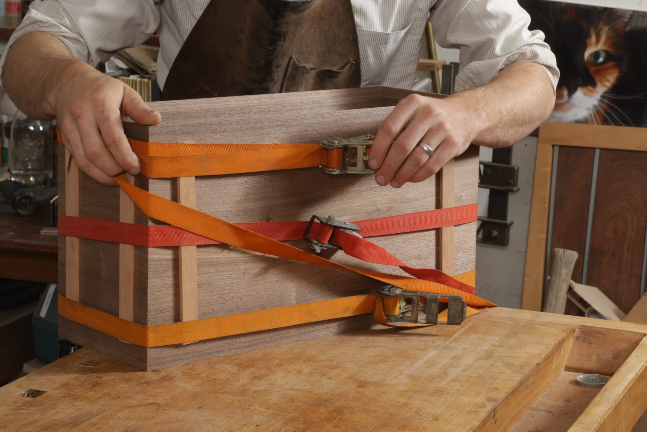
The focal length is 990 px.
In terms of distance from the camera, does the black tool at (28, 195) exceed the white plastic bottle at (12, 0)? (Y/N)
N.
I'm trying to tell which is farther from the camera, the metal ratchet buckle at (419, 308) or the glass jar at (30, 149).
The glass jar.
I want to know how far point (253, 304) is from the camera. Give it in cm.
122.0cm.
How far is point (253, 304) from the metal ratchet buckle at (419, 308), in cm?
21.6cm.
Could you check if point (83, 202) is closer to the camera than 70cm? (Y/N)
N.
